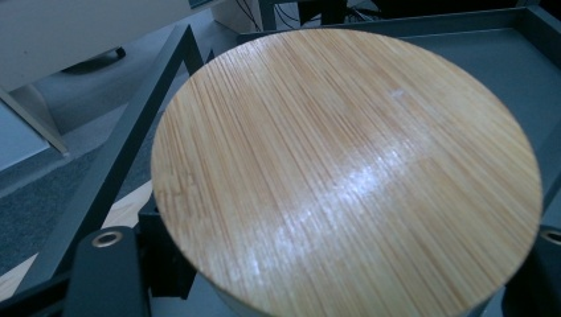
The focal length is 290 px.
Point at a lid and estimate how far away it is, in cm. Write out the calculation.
Position in the image: (344, 173)
Endpoints: (152, 173), (539, 173)
Size in the image = 539 - 152 = 387 px
Real size ~ 9.2 cm
Distance = focal length * real size / size in the image = 290 * 9.2 / 387 = 6.9 cm
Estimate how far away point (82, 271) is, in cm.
6.8
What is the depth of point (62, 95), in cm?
166.6
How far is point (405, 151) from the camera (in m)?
0.072
